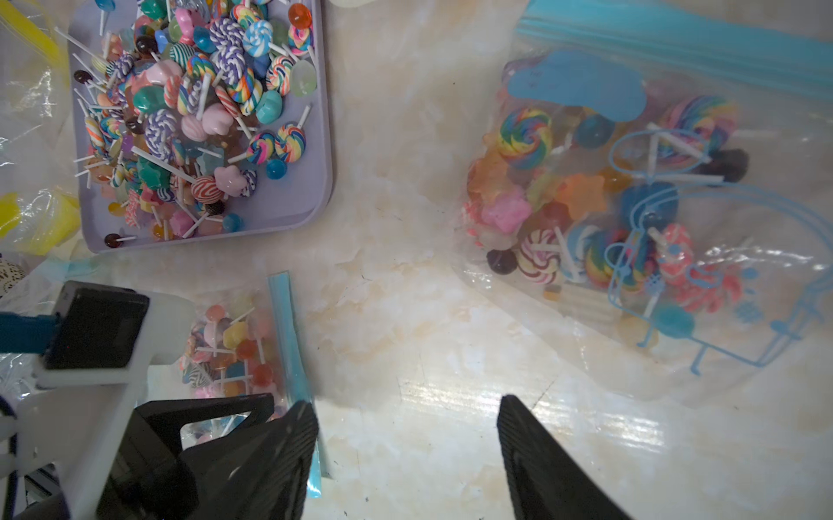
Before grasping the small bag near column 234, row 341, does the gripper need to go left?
yes
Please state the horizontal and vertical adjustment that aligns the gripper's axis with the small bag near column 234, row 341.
left by 16.2 centimeters, then down by 10.2 centimeters
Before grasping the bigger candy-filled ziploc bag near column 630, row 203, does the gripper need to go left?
no
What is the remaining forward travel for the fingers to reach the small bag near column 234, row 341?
14.3 centimeters
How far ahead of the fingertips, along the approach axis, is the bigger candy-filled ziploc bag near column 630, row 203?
6.8 centimeters
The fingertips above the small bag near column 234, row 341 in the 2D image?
no
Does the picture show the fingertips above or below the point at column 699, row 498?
above
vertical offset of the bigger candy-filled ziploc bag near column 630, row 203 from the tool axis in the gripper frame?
up by 4.6 centimeters
